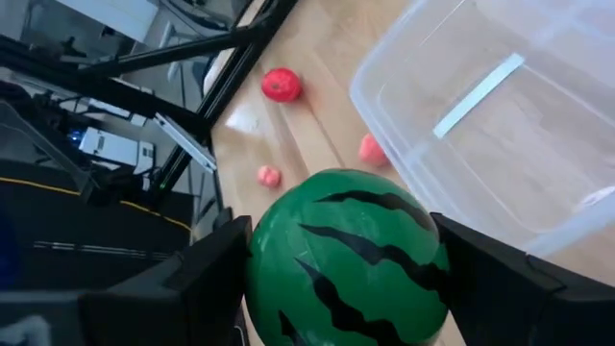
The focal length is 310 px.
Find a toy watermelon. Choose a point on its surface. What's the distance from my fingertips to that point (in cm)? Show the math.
Where the fingertips would meet: pixel (338, 228), depth ≈ 10.9 cm
Toy watermelon: pixel (349, 259), depth ≈ 6.9 cm
Forward = object depth − fingertip depth = 6.9 − 10.9 = -4.0 cm
Right of the fingertips ≈ -0.2 cm
Down from the fingertips ≈ 0.0 cm
Distance = √(forward² + right² + down²) = √((-4.0)² + (-0.2)² + 0.0²) = 4.0 cm
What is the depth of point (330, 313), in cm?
6.9
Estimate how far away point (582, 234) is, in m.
0.182
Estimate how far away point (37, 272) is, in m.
1.773
